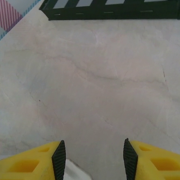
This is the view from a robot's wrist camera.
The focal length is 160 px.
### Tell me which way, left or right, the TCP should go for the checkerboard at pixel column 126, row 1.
Right.

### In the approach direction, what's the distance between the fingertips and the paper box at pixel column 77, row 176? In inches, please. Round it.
4in.

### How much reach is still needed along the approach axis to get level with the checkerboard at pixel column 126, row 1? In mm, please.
266mm.

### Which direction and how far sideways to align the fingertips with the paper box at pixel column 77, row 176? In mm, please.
Left by 23mm.

